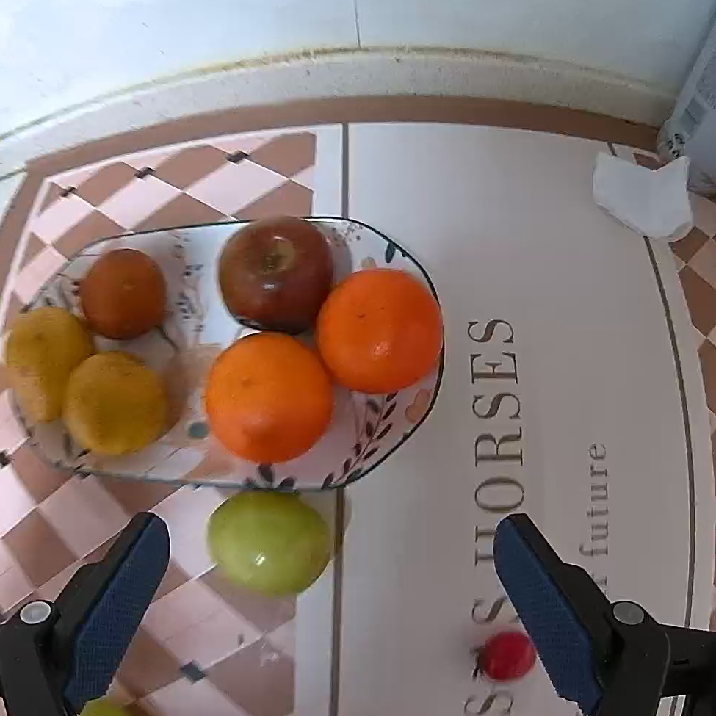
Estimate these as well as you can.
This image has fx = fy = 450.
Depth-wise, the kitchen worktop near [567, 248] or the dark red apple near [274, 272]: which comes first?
The dark red apple.
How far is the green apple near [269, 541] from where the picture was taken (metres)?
0.19 metres.
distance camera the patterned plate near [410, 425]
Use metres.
0.22 metres.
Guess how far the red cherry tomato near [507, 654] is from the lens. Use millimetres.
187 millimetres.
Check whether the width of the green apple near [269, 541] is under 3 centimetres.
No.
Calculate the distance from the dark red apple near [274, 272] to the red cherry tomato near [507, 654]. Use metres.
0.22 metres.
